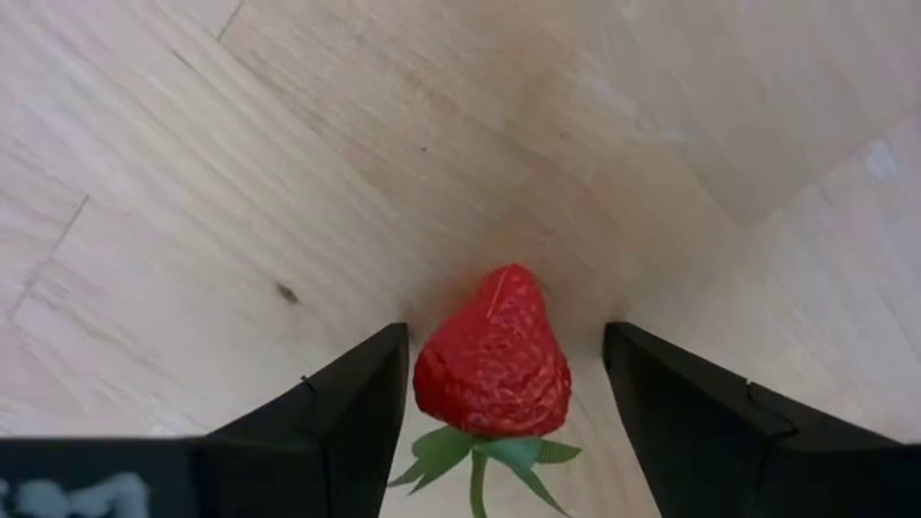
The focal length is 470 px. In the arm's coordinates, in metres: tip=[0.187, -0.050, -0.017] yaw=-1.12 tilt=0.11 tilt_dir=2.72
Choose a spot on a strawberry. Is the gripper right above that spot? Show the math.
Strawberry: pixel (494, 357)
Going straight down, the gripper lands at: (508, 340)
Error right in the picture ≈ -0.003 m
Error up in the picture ≈ 0.012 m (as if seen from straight overhead; perspective puts the point's pixel below the landing spot)
Picture right, in the arm's axes = (cos(yaw), sin(yaw)) = (cos(-1.12), sin(-1.12)) = (0.436, -0.900)
Picture up, in the arm's axes = (-sin(yaw), cos(yaw)) = (0.900, 0.436)
Move = error right × picture right + error up × picture up = -0.003 × (0.436, -0.900) + 0.012 × (0.900, 0.436) = (0.009, 0.008) m
Goal = tip + move = (0.187, -0.050) + (0.009, 0.008) = (0.196, -0.042) m
Length of the move = √(0.009² + 0.008²) = 0.012 m
Lined up (within 0.02 m)? 0.012 < 0.02, so yes
